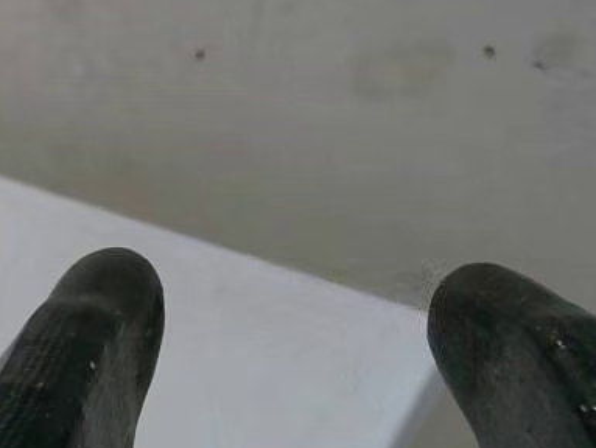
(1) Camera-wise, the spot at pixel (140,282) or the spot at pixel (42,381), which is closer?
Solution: The spot at pixel (42,381).
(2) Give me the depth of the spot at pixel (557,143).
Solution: About 0.438 m.
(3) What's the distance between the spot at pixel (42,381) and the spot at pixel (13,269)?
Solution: About 0.389 m.
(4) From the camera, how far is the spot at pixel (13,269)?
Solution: About 0.414 m.
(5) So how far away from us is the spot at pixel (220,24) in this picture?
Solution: About 0.521 m.
